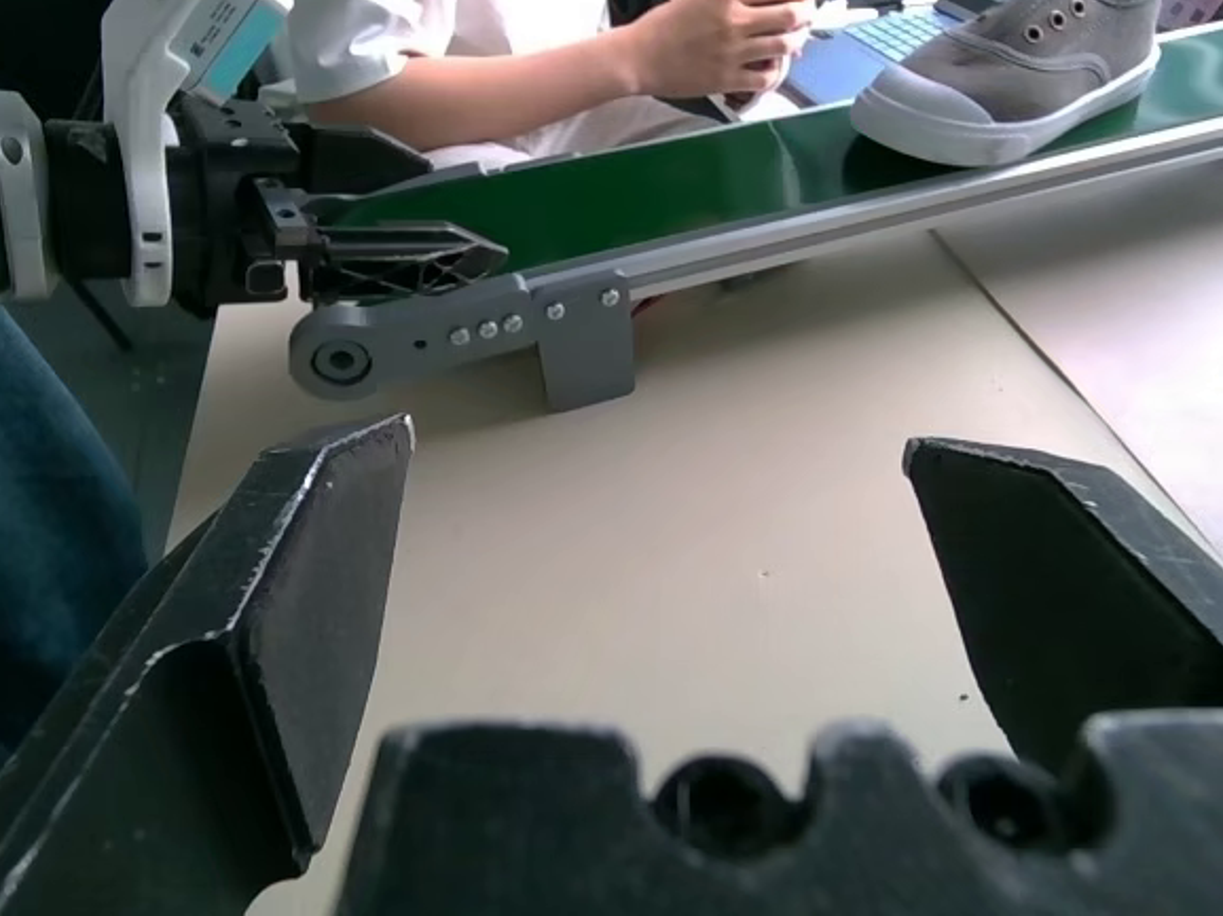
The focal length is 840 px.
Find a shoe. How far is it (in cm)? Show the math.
Pixel: (1016, 53)
Opposite edges: (999, 3), (1065, 132)
Apparent size = √((1065 - 999)² + (132 - 3)²) = 145 px
Actual size ≈ 5.8 cm
Distance = focal length · actual size / apparent size = 840 · 5.8 / 145 = 33.6 cm
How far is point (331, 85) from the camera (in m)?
0.641
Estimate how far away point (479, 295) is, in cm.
29.3
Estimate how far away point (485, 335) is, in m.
0.298
